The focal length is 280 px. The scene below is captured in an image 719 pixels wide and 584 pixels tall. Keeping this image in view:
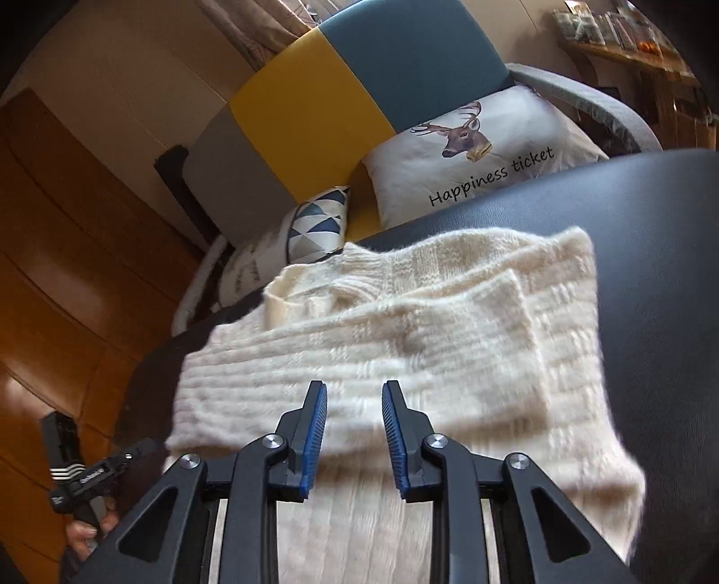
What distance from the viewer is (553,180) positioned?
0.168 m

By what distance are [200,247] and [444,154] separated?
149.3 cm

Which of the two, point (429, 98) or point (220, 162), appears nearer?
point (429, 98)

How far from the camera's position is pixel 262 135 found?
67.0 centimetres

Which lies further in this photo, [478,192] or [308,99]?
[308,99]

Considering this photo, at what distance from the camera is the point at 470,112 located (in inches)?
16.27

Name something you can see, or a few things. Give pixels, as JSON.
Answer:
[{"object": "cream sweater", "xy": [404, 341]}]

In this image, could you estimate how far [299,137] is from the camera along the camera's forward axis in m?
0.663

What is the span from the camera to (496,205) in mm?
191

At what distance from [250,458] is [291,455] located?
1.3 cm

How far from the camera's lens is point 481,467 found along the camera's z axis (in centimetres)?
6.5

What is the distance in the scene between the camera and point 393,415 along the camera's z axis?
3.71 inches

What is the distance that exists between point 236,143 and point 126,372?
1.044 meters

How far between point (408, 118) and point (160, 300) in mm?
1350

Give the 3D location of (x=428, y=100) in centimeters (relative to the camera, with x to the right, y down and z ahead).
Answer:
(19.0, -53.9, 53.3)

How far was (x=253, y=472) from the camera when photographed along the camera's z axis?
2.46 inches

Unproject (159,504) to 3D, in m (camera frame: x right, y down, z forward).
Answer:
(-0.051, 0.050, 0.045)

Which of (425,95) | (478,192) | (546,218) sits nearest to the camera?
(546,218)
